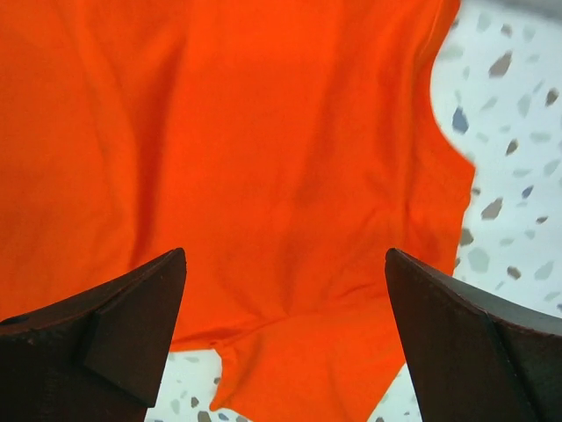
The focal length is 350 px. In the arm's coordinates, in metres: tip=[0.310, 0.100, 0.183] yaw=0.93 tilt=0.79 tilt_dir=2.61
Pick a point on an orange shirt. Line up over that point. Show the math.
Orange shirt: at (258, 135)
Where the gripper would land: (306, 220)
Error right in the picture ~ -0.043 m
Error up in the picture ~ 0.075 m
Picture right, in the arm's axes = (cos(yaw), sin(yaw)) = (cos(0.93), sin(0.93)) = (0.598, 0.802)
Picture up, in the arm's axes = (-sin(yaw), cos(yaw)) = (-0.802, 0.598)
Move = error right * picture right + error up * picture up = -0.043 * (0.598, 0.802) + 0.075 * (-0.802, 0.598) = (-0.086, 0.010) m
Target = tip + move = (0.310, 0.100) + (-0.086, 0.010) = (0.224, 0.110) m
Distance to move = sqrt((-0.086)**2 + 0.010**2) = 0.087 m
Lined up before the move (within 0.02 m)? 0.087 >= 0.02, so no
